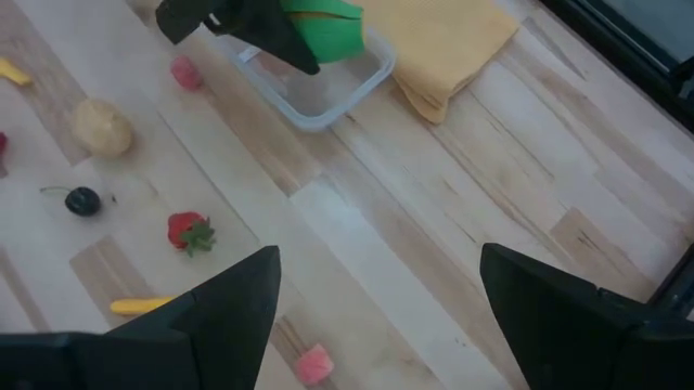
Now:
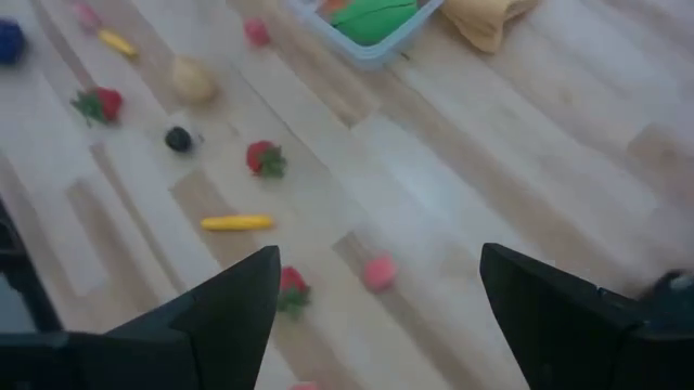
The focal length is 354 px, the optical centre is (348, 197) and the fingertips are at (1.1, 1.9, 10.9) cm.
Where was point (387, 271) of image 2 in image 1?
[322, 365]
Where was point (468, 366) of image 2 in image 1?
out of view
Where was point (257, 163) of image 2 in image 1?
[182, 240]
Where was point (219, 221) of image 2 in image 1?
[133, 306]
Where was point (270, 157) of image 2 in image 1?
[197, 232]
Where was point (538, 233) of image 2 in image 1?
[468, 314]
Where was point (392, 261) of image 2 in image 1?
[326, 354]
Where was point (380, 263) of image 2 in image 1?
[314, 356]
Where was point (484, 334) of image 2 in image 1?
out of view
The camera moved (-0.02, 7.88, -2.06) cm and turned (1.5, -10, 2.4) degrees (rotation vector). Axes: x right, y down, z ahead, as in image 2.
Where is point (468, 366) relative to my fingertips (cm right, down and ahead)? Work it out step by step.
Same point in image 1: out of view, so can't triangulate
Depth by eye: about 27.9 cm
Right of the camera: about 9.6 cm
Down from the camera: about 13.5 cm
Offset = (right, down, depth) - fingertips = (9.6, 13.5, 27.9) - (1.1, 1.9, 10.9) = (8.5, 11.6, 17.0) cm
Is that point where the fingertips would close? no
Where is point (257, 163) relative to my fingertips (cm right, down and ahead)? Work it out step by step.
Same point in image 1: (182, 240)
Lens distortion: small
With the camera's turn undone = (182, 240) rotated by (-1.5, 10, -2.4) degrees = (254, 252)
Disparity in y = 252 - 163 = 89 px
Pixels from centre = 252 - 197 = 55 px
Depth = (focal length * move down - pixels from centre * move ahead) / disparity = (354 * 7.88 - 55 * (-2.06)) / 89 = (2789.52 - (-113.3)) / 89 = 2902.82 / 89 = 32.6 cm
Right of the camera = (x - centre x) * depth / focal length = (257 - 348) * 32.6 / 354 = -8.4 cm
Down from the camera = (y - centre y) * depth / focal length = (163 - 197) * 32.6 / 354 = -3.1 cm
Offset = (right, down, depth) - fingertips = (-8.4, -3.1, 32.6) - (1.1, 1.9, 10.9) = (-9.5, -5.0, 21.7) cm
Is that point where the fingertips would close? no
